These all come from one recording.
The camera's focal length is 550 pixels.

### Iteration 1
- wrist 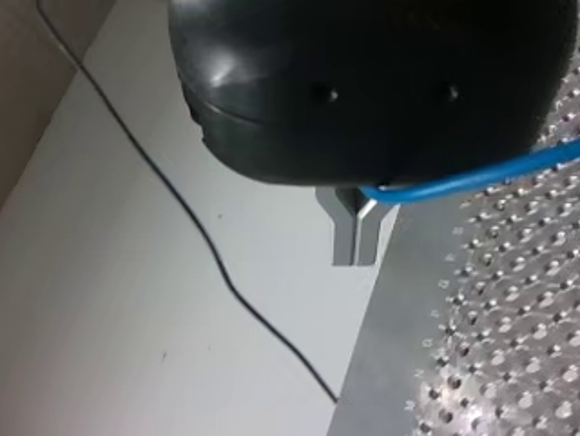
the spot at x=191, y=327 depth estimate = 4.7 feet.

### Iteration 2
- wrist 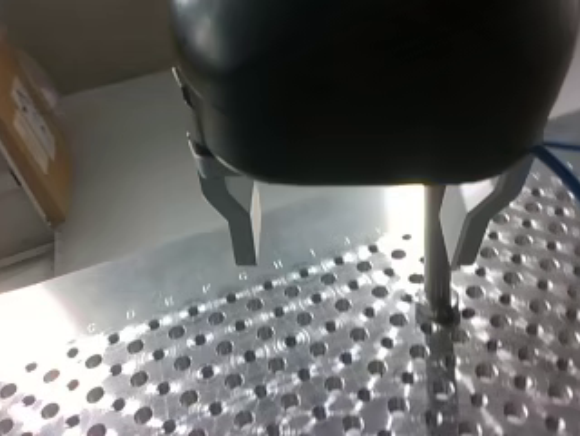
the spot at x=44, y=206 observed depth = 4.9 feet.
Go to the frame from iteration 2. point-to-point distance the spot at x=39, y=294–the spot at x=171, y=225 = 4.1 feet.
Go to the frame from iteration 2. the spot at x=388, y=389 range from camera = 0.7 feet.

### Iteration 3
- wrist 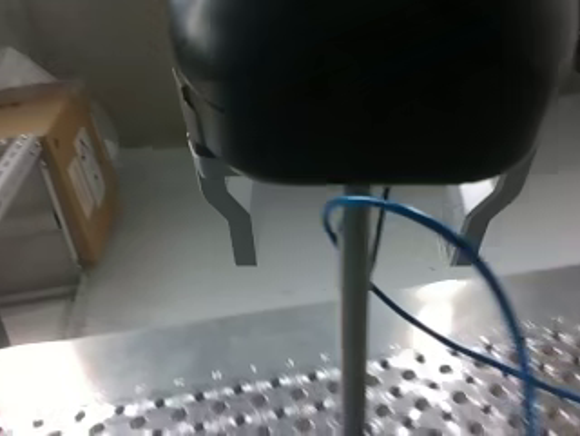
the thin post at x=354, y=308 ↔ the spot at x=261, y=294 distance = 4.3 feet.
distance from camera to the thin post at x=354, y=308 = 0.7 feet.
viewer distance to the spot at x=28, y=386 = 1.0 feet.

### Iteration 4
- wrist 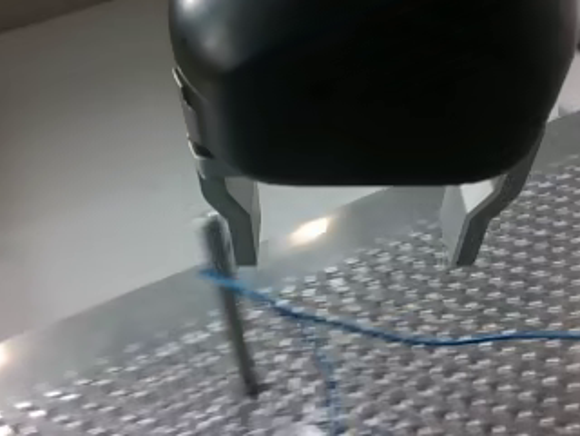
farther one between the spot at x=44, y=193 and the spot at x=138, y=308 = The spot at x=44, y=193.
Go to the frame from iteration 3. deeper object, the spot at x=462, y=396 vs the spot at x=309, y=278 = The spot at x=309, y=278.
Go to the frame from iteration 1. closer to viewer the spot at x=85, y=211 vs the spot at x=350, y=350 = The spot at x=350, y=350.
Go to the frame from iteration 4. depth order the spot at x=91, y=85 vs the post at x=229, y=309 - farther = The spot at x=91, y=85.
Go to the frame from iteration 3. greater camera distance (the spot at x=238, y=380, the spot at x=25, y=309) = The spot at x=25, y=309.
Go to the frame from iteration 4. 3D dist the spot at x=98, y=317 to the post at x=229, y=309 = 0.5 feet.
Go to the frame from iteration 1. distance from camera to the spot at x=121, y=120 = 7.0 feet.
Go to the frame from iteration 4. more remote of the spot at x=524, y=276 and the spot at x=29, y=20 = The spot at x=29, y=20.
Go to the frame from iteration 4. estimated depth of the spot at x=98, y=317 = 1.3 feet.
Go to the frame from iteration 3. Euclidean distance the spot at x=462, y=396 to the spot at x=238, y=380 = 0.4 feet.
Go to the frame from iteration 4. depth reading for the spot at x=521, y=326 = 1.2 feet.
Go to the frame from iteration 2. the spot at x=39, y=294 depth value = 1.0 feet.
